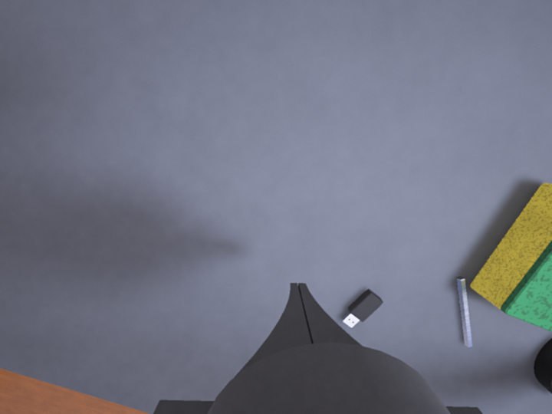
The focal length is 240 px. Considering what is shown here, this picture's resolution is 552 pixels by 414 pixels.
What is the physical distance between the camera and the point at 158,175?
20.2 centimetres

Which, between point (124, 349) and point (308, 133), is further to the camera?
point (124, 349)

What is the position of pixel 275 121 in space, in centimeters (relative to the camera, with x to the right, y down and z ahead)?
(0.0, -6.8, 19.1)

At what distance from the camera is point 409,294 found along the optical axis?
23.2 centimetres

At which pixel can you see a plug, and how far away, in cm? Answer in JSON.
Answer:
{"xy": [362, 307], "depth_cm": 22.6}

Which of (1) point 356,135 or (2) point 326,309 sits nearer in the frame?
(1) point 356,135

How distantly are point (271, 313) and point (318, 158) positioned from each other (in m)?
0.157

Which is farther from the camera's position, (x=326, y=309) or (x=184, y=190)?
(x=326, y=309)

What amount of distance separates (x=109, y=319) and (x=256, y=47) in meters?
0.286

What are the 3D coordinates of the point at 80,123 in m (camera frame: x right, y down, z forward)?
(-0.157, -0.067, 0.192)

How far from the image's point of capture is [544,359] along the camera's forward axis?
9.60 inches

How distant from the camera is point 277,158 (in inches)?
7.81

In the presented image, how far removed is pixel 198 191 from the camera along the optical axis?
20.6 centimetres

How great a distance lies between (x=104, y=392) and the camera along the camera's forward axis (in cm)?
26.6

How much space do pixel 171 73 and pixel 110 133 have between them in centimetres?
6.9

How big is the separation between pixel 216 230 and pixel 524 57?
276 millimetres

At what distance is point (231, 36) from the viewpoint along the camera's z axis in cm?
17.6

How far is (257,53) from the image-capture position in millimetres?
178
